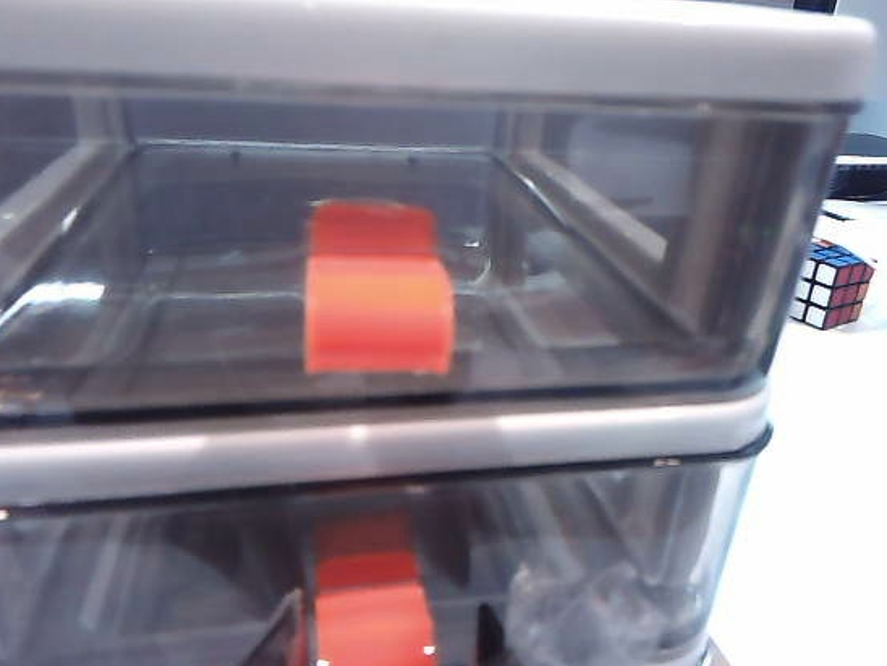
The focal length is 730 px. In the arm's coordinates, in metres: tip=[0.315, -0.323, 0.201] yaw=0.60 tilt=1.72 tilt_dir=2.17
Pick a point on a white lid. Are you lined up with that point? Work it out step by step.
White lid: at (217, 7)
Where the gripper would land if lowered straight down: (390, 662)
Offset right in the image ≈ -0.021 m
Offset up in the image ≈ 0.010 m
Image right, in the arm's axes = (cos(yaw), sin(yaw)) = (cos(0.60), sin(0.60)) = (0.825, 0.565)
Image up, in the arm's axes = (-sin(yaw), cos(yaw)) = (-0.565, 0.825)
Move = offset right × image right + offset up × image up = -0.021 × (0.825, 0.565) + 0.010 × (-0.565, 0.825) = (-0.023, -0.004) m
Target = tip + move = (0.315, -0.323) + (-0.023, -0.004) = (0.292, -0.327) m
Distance to move = √((-0.023)² + (-0.004)²) = 0.023 m
Lined up (within 0.02 m)? 0.023 ≥ 0.02, so no
